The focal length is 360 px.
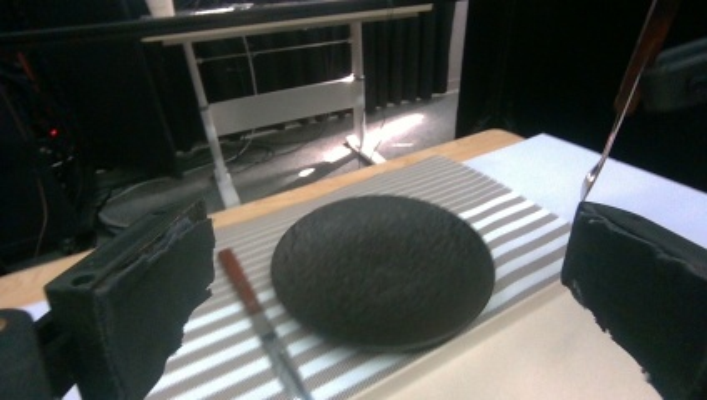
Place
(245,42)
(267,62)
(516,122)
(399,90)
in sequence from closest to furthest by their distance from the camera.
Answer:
(516,122), (245,42), (267,62), (399,90)

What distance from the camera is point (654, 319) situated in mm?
67

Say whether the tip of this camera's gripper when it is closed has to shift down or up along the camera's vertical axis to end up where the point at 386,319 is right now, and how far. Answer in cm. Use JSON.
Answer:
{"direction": "down", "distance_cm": 9.0}

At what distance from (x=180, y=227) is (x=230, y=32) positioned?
1.170m

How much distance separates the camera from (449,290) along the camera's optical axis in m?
0.319

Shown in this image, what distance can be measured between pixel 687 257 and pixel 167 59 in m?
2.165

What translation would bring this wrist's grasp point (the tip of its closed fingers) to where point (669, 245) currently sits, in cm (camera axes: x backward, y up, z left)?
(4.8, -0.1, -4.8)

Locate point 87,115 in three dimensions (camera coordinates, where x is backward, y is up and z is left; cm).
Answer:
(-161.6, 38.2, 119.8)

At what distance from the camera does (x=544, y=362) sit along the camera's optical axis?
0.883ft

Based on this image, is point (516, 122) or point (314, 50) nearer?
point (516, 122)

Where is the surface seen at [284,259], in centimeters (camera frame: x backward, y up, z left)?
(-35.1, -5.7, 6.7)

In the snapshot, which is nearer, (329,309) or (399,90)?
(329,309)

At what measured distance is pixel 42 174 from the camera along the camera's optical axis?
1182 millimetres

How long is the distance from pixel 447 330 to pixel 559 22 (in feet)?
4.100

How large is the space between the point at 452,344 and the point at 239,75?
6.049 feet

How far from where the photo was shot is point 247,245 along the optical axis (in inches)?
15.91

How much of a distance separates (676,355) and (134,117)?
179.5 centimetres

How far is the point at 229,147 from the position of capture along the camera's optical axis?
2.108 metres

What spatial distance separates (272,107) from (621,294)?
176.6 centimetres

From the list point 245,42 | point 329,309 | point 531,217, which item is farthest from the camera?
point 245,42

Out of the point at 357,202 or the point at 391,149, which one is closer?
the point at 357,202

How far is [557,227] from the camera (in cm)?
40.6

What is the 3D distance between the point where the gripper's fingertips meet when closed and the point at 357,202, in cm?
31.4

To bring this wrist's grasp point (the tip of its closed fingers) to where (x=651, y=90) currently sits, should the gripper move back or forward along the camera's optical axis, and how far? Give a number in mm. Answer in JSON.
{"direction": "forward", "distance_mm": 85}

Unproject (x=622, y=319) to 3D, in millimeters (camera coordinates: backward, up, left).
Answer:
(-73, -24, -55)

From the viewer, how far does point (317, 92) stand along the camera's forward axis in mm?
1758

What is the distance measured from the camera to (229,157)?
2020 millimetres
